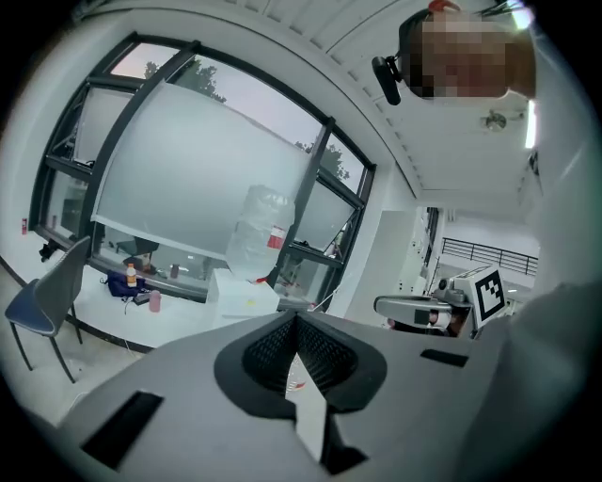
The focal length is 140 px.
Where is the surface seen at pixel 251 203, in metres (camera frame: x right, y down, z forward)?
(-0.212, -0.164, 0.597)

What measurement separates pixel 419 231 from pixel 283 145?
1.711m

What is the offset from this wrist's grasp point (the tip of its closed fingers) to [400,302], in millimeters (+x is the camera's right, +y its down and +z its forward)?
(121, 26, 42)

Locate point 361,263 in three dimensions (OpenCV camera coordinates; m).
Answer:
(0.730, 0.263, 1.579)

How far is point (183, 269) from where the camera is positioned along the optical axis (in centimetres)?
98.1

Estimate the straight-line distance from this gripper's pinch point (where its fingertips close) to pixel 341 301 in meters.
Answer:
1.709

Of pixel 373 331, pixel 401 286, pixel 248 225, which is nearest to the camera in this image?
pixel 373 331

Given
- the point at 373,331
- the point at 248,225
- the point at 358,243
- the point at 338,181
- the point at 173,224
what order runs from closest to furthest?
the point at 373,331, the point at 248,225, the point at 173,224, the point at 338,181, the point at 358,243

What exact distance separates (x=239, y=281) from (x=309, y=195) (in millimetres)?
1018

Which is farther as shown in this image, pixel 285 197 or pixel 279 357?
pixel 285 197

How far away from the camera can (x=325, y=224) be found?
1673 millimetres

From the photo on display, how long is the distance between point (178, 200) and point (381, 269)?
6.330ft

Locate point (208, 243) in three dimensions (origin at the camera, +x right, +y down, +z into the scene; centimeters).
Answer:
(-72.7, 2.0, 101.7)

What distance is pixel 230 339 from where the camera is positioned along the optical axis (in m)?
0.064

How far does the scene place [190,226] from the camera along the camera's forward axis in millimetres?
923

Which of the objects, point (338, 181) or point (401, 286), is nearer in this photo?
point (401, 286)

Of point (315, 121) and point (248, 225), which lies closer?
point (248, 225)

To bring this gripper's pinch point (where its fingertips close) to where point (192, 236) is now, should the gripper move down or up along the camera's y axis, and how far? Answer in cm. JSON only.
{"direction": "up", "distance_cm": 8.5}

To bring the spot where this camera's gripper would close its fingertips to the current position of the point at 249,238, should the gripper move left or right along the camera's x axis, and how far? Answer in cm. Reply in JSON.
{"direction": "left", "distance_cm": 21.7}

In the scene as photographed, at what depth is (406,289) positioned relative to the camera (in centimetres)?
135.2

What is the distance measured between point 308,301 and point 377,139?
7.481 ft

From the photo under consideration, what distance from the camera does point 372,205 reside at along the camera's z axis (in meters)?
1.715

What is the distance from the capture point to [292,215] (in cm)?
69.8

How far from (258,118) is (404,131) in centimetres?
177.2

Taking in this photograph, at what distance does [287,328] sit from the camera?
0.295ft

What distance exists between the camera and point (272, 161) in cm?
115.6

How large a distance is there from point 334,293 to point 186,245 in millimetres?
1658
